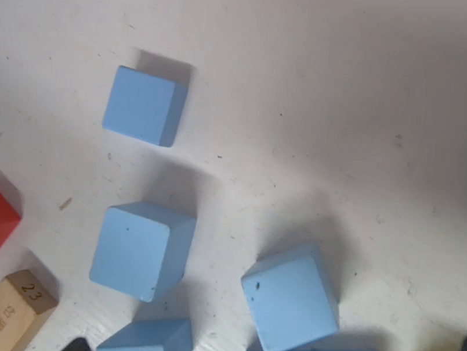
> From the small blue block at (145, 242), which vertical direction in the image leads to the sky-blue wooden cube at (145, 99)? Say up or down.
up
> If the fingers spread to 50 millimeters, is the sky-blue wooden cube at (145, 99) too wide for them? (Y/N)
N
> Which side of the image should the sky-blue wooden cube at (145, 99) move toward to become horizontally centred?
right
